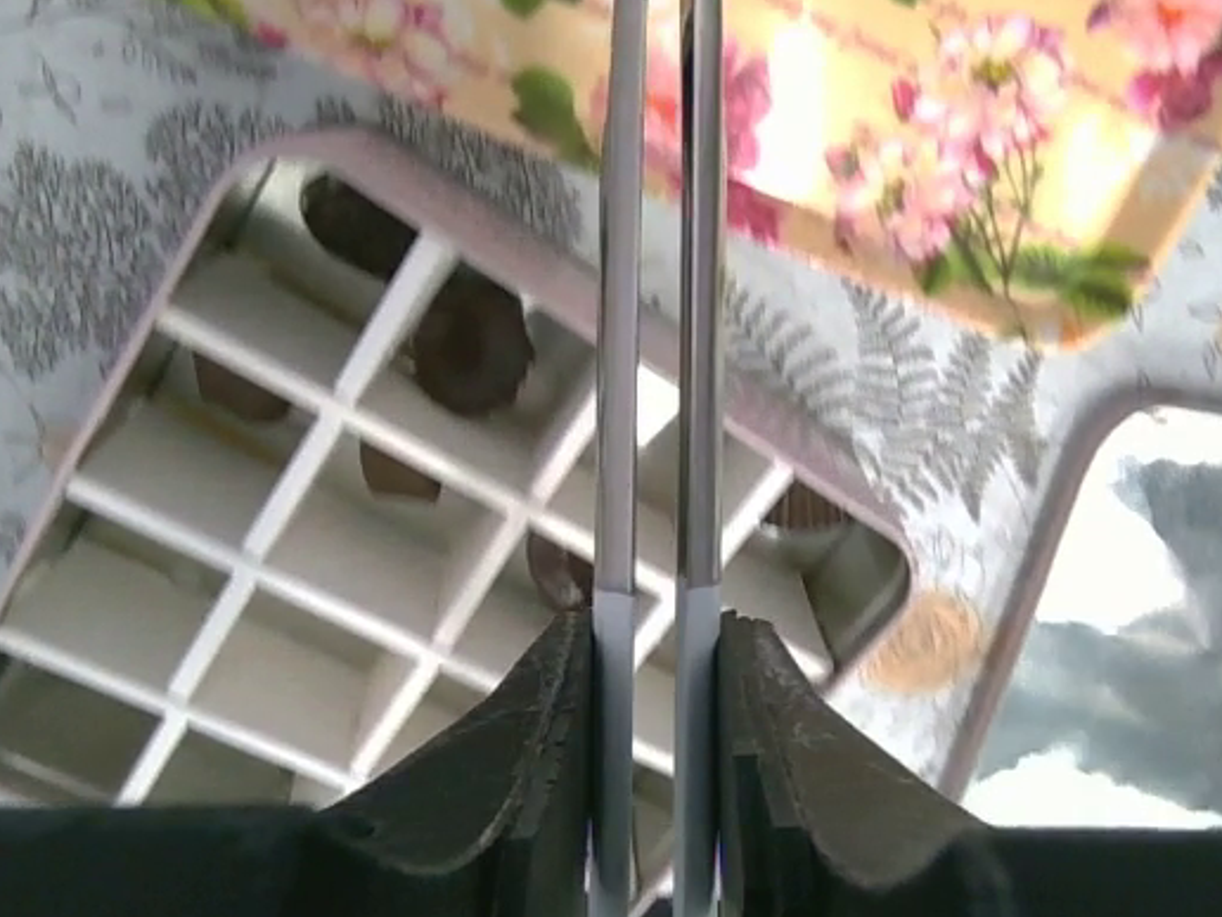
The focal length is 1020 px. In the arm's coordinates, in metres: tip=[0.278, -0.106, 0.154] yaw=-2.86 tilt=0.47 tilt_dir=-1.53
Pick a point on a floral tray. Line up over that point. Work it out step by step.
Floral tray: at (991, 86)
Going straight down, the gripper lands at: (609, 375)
Offset right in the image ≈ 0.096 m
Offset up in the image ≈ 0.073 m
Image right, in the arm's axes = (cos(yaw), sin(yaw)) = (cos(-2.86), sin(-2.86)) = (-0.961, -0.278)
Image up, in the arm's axes = (-sin(yaw), cos(yaw)) = (0.278, -0.961)
Move = offset right * image right + offset up * image up = 0.096 * (-0.961, -0.278) + 0.073 * (0.278, -0.961) = (-0.072, -0.097) m
New position = tip + move = (0.278, -0.106) + (-0.072, -0.097) = (0.206, -0.203) m
Distance to move = sqrt((-0.072)^2 + (-0.097)^2) = 0.121 m
Lined up to begin with (within 0.02 m)? 0.121 >= 0.02, so no
